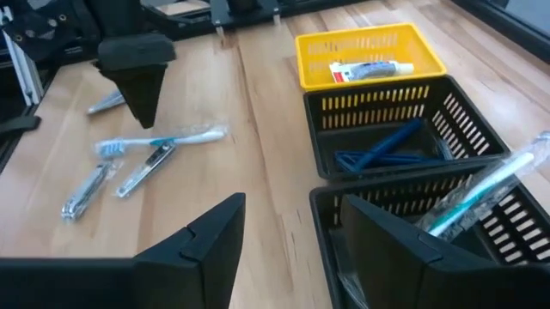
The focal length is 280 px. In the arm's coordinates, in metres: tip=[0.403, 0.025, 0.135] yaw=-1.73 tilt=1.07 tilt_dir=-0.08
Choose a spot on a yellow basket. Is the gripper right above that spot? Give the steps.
Yellow basket: pixel (392, 42)
Going straight down, the gripper lands at: (310, 299)
Gap right in the picture ≈ 0.135 m
Gap up in the picture ≈ 0.299 m
Picture right, in the arm's axes = (cos(yaw), sin(yaw)) = (cos(-1.73), sin(-1.73)) = (-0.159, -0.987)
Picture up, in the arm's axes = (-sin(yaw), cos(yaw)) = (0.987, -0.159)
Move = gap right * picture right + gap up * picture up = 0.135 * (-0.159, -0.987) + 0.299 * (0.987, -0.159) = (0.274, -0.181) m
New position = tip + move = (0.403, 0.025) + (0.274, -0.181) = (0.677, -0.156) m
Distance to move = sqrt(0.274^2 + (-0.181)^2) = 0.328 m
Lined up (within 0.02 m)? 0.328 >= 0.02, so no
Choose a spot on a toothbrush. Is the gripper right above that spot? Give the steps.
Toothbrush: pixel (109, 148)
Going straight down, the gripper lands at: (310, 299)
Gap right in the picture ≈ -0.234 m
Gap up in the picture ≈ 0.174 m
Picture right, in the arm's axes = (cos(yaw), sin(yaw)) = (cos(-1.73), sin(-1.73)) = (-0.159, -0.987)
Picture up, in the arm's axes = (-sin(yaw), cos(yaw)) = (0.987, -0.159)
Move = gap right * picture right + gap up * picture up = -0.234 * (-0.159, -0.987) + 0.174 * (0.987, -0.159) = (0.209, 0.203) m
New position = tip + move = (0.403, 0.025) + (0.209, 0.203) = (0.612, 0.228) m
Distance to move = sqrt(0.209^2 + 0.203^2) = 0.291 m
Lined up (within 0.02 m)? 0.291 >= 0.02, so no
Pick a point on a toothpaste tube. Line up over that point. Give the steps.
Toothpaste tube: pixel (350, 72)
Going straight down, the gripper lands at: (310, 299)
Gap right in the picture ≈ 0.070 m
Gap up in the picture ≈ 0.243 m
Picture right, in the arm's axes = (cos(yaw), sin(yaw)) = (cos(-1.73), sin(-1.73)) = (-0.159, -0.987)
Picture up, in the arm's axes = (-sin(yaw), cos(yaw)) = (0.987, -0.159)
Move = gap right * picture right + gap up * picture up = 0.070 * (-0.159, -0.987) + 0.243 * (0.987, -0.159) = (0.229, -0.108) m
New position = tip + move = (0.403, 0.025) + (0.229, -0.108) = (0.632, -0.083) m
Distance to move = sqrt(0.229^2 + (-0.108)^2) = 0.253 m
Lined up before the move (within 0.02 m)? 0.253 >= 0.02, so no
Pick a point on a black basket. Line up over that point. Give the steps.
Black basket: pixel (357, 114)
Going straight down, the gripper lands at: (310, 299)
Gap right in the picture ≈ 0.069 m
Gap up in the picture ≈ 0.183 m
Picture right, in the arm's axes = (cos(yaw), sin(yaw)) = (cos(-1.73), sin(-1.73)) = (-0.159, -0.987)
Picture up, in the arm's axes = (-sin(yaw), cos(yaw)) = (0.987, -0.159)
Move = gap right * picture right + gap up * picture up = 0.069 * (-0.159, -0.987) + 0.183 * (0.987, -0.159) = (0.170, -0.097) m
New position = tip + move = (0.403, 0.025) + (0.170, -0.097) = (0.573, -0.072) m
Distance to move = sqrt(0.170^2 + (-0.097)^2) = 0.196 m
Lined up before the move (within 0.02 m)? 0.196 >= 0.02, so no
